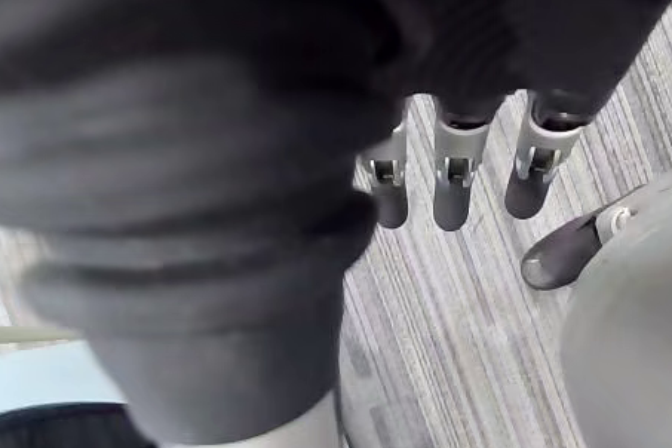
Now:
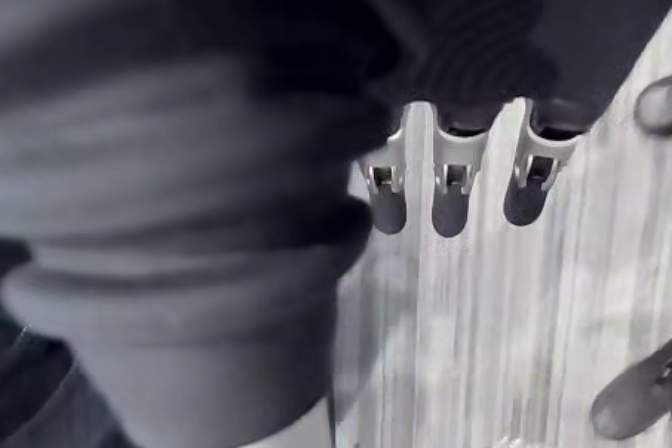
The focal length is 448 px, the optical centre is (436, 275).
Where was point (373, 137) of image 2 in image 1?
on the gripper
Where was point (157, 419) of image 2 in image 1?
on the gripper
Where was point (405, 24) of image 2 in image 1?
on the gripper
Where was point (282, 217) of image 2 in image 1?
on the gripper
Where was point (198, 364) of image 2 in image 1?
on the gripper
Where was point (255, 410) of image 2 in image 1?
on the gripper
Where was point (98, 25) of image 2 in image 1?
on the gripper
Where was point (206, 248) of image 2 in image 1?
on the gripper
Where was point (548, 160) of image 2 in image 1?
on the gripper
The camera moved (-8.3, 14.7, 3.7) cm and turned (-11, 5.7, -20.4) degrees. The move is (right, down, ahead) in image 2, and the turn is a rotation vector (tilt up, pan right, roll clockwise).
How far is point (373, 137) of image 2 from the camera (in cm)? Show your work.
In image 1: it moves with the camera, so can't triangulate
Depth by eye ≈ 6.5 cm
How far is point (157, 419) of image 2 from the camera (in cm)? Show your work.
In image 1: it moves with the camera, so can't triangulate
Depth by eye ≈ 6.7 cm
